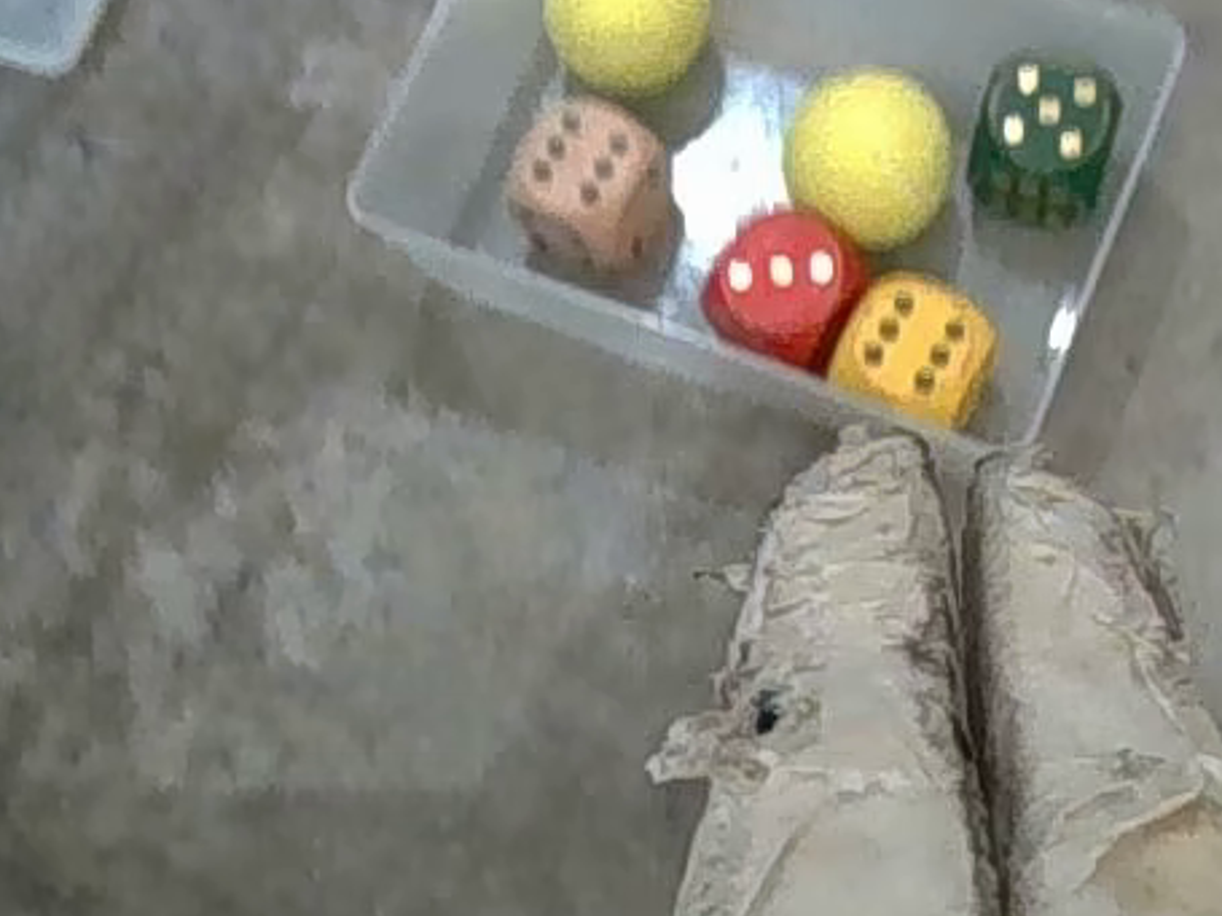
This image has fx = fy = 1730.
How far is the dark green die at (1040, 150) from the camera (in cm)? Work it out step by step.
Physical size ≈ 5.9 cm
Opposite edges: (1024, 224), (1060, 64)
Size in the image = √((1060 - 1024)² + (224 - 64)²) = 164 px
Distance = focal length × physical size / size in the image = 1730 × 5.9 / 164 = 62.2 cm
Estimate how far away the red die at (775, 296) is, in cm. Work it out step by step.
Physical size ≈ 5.2 cm
Opposite edges: (750, 345), (817, 219)
Size in the image = √((817 - 750)² + (345 - 219)²) = 143 px
Distance = focal length × physical size / size in the image = 1730 × 5.2 / 143 = 62.9 cm
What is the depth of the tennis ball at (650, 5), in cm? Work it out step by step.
Physical size ≈ 6.2 cm
Opposite edges: (546, 5), (710, 5)
Size in the image = 710 - 546 = 164 px
Distance = focal length × physical size / size in the image = 1730 × 6.2 / 164 = 65.4 cm
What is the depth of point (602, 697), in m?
0.647
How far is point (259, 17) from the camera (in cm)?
71.2
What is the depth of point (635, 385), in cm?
67.2
